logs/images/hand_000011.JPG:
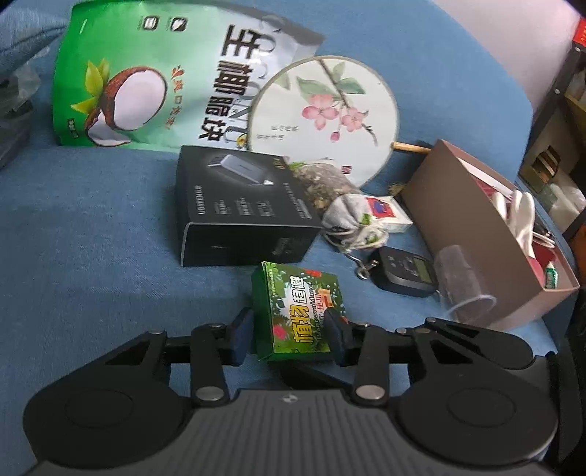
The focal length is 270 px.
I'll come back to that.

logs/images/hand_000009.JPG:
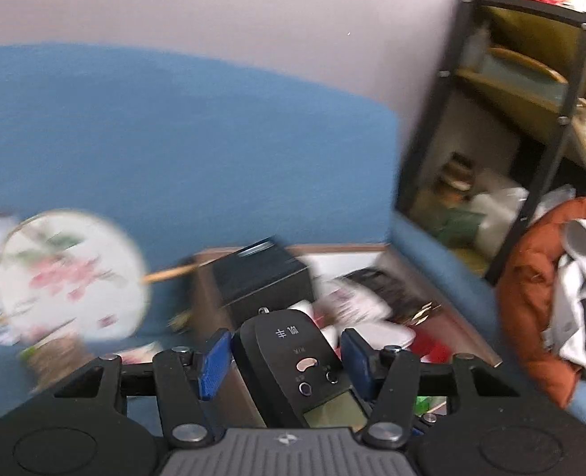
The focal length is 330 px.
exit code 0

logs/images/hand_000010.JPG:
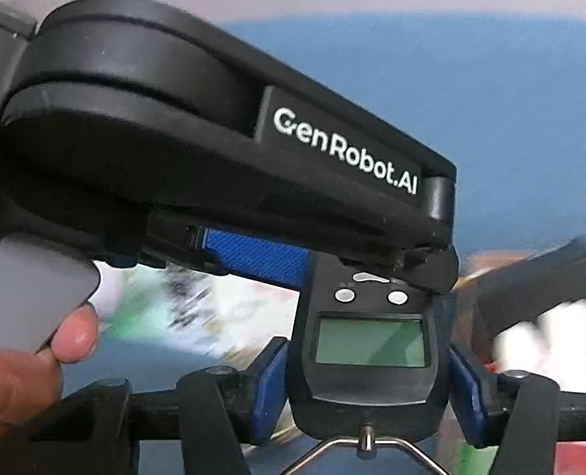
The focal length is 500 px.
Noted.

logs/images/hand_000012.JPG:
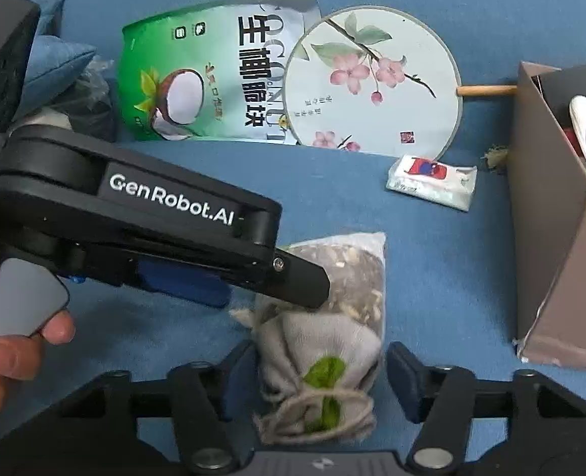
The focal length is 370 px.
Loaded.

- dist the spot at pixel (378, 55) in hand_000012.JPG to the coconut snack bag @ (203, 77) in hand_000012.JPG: 21.4 centimeters
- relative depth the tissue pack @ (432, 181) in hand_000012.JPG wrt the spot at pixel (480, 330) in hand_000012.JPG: 10.0 centimeters
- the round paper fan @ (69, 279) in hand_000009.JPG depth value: 31.2 centimeters
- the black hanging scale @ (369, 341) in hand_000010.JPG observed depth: 13.0 centimeters
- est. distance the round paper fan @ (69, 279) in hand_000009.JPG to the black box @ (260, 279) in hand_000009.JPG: 22.2 centimeters
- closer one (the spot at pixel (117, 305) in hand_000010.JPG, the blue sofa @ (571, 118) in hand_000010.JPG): the blue sofa @ (571, 118) in hand_000010.JPG
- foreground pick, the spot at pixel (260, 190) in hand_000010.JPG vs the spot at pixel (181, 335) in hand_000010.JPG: the spot at pixel (260, 190) in hand_000010.JPG
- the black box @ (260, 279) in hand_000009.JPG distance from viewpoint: 32.1 centimeters
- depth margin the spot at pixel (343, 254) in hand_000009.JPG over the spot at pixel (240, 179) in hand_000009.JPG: 8.1 centimeters
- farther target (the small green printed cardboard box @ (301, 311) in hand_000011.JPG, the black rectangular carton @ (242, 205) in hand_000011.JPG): the black rectangular carton
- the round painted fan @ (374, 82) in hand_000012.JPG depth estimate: 37.4 centimeters
